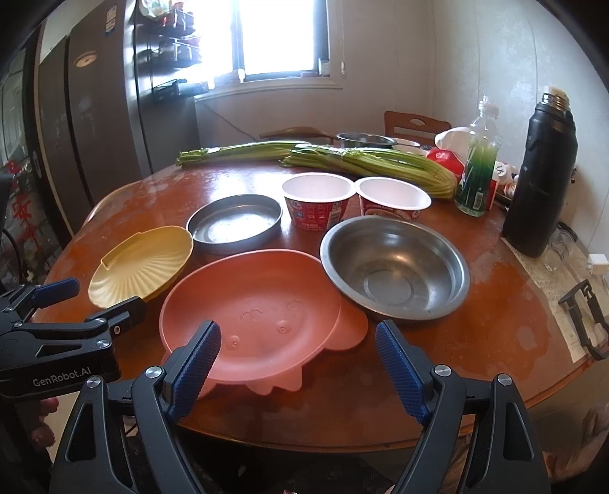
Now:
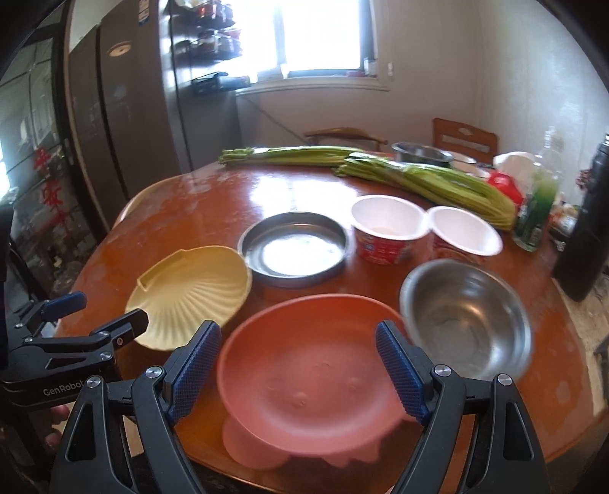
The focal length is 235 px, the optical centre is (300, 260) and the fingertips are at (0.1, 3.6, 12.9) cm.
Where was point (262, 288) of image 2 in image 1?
[205, 257]
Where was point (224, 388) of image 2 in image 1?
[164, 335]
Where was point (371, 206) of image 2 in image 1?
[303, 181]
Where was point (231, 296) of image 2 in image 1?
[177, 265]
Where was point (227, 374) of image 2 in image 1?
[166, 323]
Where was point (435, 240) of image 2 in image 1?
[363, 204]
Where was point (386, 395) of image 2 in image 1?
[311, 330]
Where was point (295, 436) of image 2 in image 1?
[226, 371]
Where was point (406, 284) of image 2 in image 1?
[327, 235]
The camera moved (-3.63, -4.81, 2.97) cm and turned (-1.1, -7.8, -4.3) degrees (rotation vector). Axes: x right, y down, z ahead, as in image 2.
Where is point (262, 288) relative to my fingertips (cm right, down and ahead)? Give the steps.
Same point in image 1: (205, 257)
Lens distortion: small
Without the rotation = (205, 257) rotated by (1.1, 7.8, 4.3) degrees = (241, 247)
Shift in y = 247 - 288 = -41 px
Pixels from centre = 247 - 260 = -13 px
Depth = (focal length * move down - pixels from centre * move ahead) / shift = (235 * (-4.81) - (-13) * 2.97) / (-41) = (-1130.35 - (-38.61)) / (-41) = -1091.74 / (-41) = 26.6 cm
Right of the camera = (x - centre x) * depth / focal length = (262 - 300) * 26.6 / 235 = -4.3 cm
Down from the camera = (y - centre y) * depth / focal length = (288 - 260) * 26.6 / 235 = 3.2 cm
Offset = (right, down, depth) - fingertips = (-4.3, 3.2, 26.6) - (0.1, 3.6, 12.9) = (-4.4, -0.4, 13.7) cm
Between the fingers? no
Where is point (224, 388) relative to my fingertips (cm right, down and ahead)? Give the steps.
Same point in image 1: (164, 335)
Lens distortion: too large to triangulate
Estimated depth ≈ 14.4 cm
Right of the camera ≈ -5.4 cm
Down from the camera ≈ 9.2 cm
Offset = (right, down, depth) - fingertips = (-5.4, 9.2, 14.4) - (0.1, 3.6, 12.9) = (-5.5, 5.6, 1.5) cm
Between the fingers? no
